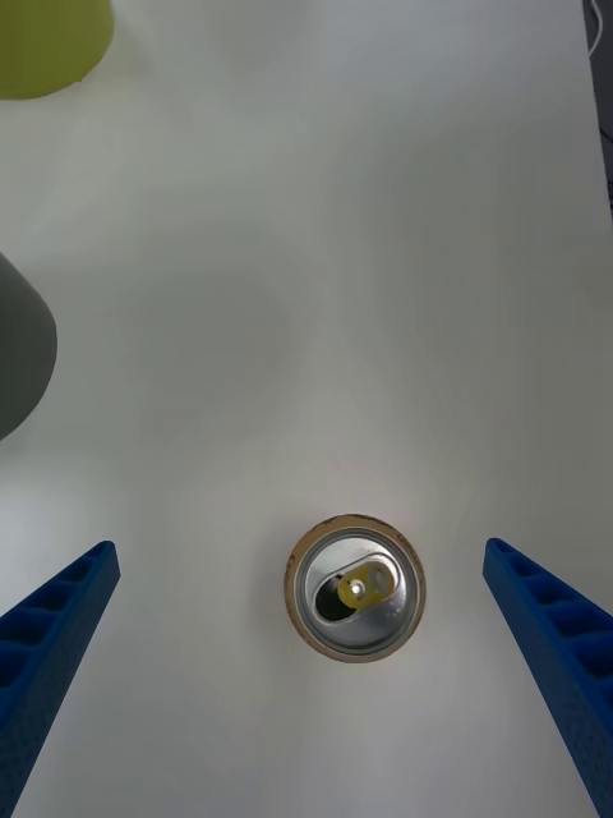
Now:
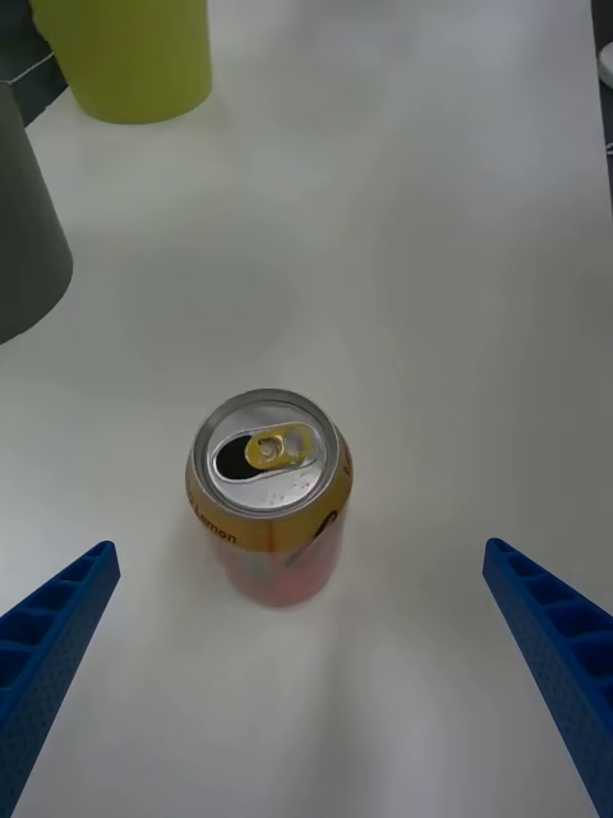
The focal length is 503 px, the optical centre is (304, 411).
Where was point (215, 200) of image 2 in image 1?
[170, 194]
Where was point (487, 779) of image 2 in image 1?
[542, 714]
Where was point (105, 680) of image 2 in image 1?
[236, 713]
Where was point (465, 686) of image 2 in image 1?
[516, 651]
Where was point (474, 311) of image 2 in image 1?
[469, 283]
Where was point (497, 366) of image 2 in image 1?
[500, 344]
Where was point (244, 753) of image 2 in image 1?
[360, 739]
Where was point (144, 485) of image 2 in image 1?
[210, 542]
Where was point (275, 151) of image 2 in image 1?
[215, 107]
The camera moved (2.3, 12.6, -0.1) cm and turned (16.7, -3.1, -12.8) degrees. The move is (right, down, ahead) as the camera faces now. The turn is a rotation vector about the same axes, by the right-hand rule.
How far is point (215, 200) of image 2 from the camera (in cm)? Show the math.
In image 1: (170, 194)
Lens distortion: small
With the camera's turn undone = (170, 194) rotated by (-16.7, 3.1, 12.8) degrees = (239, 334)
Shift in y = 334 - 200 = 134 px
Pixels from centre = 334 - 411 = -77 px
Depth = (focal length * move down - pixels from centre * move ahead) / shift = (503 * 12.6 - (-77) * (-0.1)) / 134 = (6337.8 - 7.7) / 134 = 6330.1 / 134 = 47.2 cm
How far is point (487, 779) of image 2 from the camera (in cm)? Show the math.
In image 1: (542, 714)
Lens distortion: small
With the camera's turn undone = (542, 714) rotated by (-16.7, 3.1, 12.8) degrees = (536, 1051)
Shift in y = 1051 - 779 = 272 px
Pixels from centre = 1051 - 411 = 640 px
Depth = (focal length * move down - pixels from centre * move ahead) / shift = (503 * 12.6 - 640 * (-0.1)) / 272 = (6337.8 - (-64)) / 272 = 6401.8 / 272 = 23.5 cm
